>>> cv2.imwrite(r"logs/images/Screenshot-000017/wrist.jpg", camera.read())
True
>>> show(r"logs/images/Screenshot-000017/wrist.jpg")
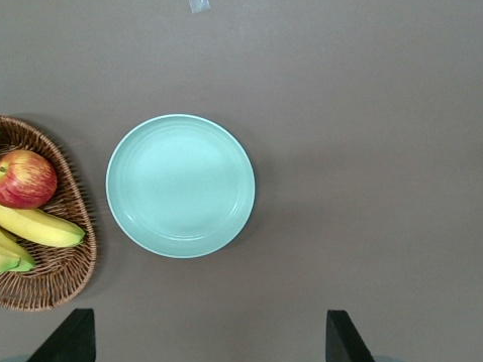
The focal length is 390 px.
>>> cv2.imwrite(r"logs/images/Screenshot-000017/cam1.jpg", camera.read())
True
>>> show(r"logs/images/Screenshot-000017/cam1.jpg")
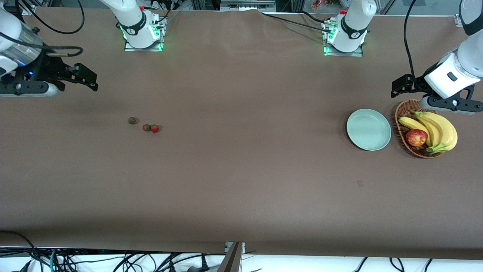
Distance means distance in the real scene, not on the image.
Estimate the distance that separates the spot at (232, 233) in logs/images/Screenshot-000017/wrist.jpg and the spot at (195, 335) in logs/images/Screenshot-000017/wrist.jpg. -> That's roughly 18.6 cm.
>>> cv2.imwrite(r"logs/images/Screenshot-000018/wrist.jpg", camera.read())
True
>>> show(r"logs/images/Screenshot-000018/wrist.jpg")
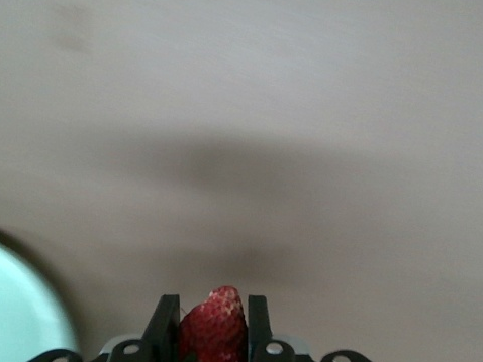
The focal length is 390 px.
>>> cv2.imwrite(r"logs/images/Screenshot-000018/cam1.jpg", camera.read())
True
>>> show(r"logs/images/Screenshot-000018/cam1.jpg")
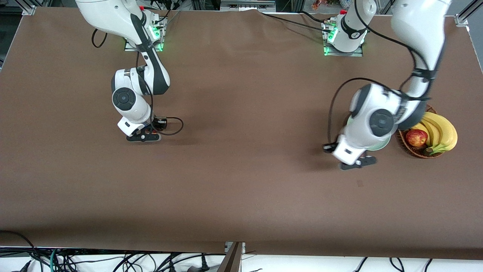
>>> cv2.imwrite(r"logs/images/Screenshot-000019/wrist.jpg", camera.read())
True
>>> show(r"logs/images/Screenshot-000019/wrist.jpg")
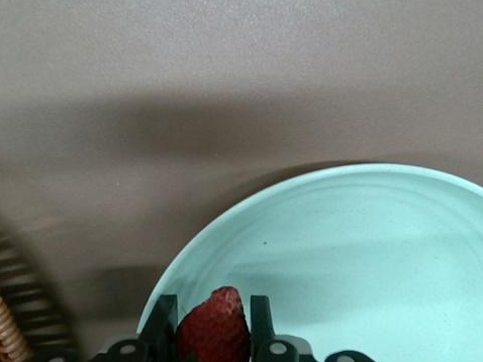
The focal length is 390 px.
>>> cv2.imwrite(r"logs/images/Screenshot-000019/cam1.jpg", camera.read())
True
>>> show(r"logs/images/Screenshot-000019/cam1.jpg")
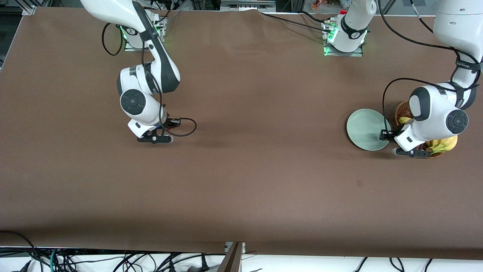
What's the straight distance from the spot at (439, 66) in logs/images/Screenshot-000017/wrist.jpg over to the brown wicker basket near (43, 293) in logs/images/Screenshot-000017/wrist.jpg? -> roughly 63.0 cm
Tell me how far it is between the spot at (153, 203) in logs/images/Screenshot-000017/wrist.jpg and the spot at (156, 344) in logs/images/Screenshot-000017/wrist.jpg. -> ~22.7 cm
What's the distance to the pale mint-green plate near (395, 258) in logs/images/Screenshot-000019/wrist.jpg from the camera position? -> Depth: 18.6 cm.
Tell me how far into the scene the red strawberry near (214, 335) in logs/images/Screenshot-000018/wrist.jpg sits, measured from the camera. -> Close to 14.4 cm.
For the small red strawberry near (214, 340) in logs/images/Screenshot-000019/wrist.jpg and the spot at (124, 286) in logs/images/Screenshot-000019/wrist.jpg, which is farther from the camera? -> The spot at (124, 286) in logs/images/Screenshot-000019/wrist.jpg is the more distant one.
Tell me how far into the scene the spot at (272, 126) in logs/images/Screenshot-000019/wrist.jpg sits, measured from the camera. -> That's 16.8 cm.
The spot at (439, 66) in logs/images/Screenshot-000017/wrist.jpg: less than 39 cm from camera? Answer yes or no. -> no
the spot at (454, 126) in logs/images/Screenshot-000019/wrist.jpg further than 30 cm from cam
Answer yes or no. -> no
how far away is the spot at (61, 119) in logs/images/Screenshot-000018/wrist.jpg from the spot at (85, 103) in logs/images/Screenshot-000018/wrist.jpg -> About 2.0 cm.
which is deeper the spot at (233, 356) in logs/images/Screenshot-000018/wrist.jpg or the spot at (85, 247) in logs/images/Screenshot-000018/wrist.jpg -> The spot at (85, 247) in logs/images/Screenshot-000018/wrist.jpg, it's more distant.
